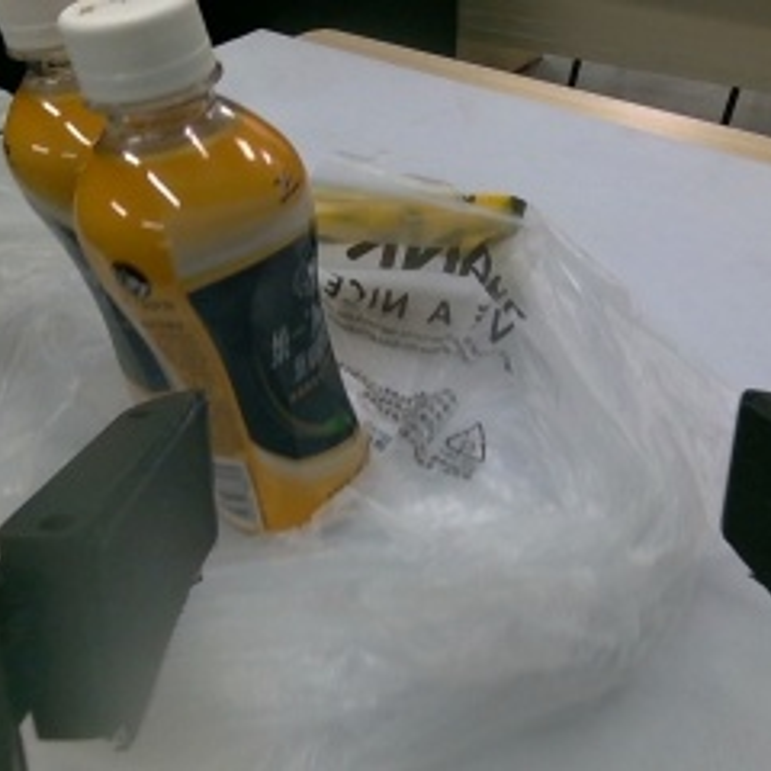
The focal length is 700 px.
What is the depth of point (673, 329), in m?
0.298
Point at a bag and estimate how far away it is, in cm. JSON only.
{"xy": [409, 628], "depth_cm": 20.2}
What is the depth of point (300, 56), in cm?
57.8
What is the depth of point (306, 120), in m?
0.492
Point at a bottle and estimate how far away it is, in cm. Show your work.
Location: (197, 236)
Edge pixels: (105, 282), (312, 235)
Size in pixels = sqrt((312 - 105)^2 + (282 - 235)^2) = 212 px
True size ≈ 5.3 cm
Distance = focal length * true size / size in pixels = 700 * 5.3 / 212 = 17.5 cm
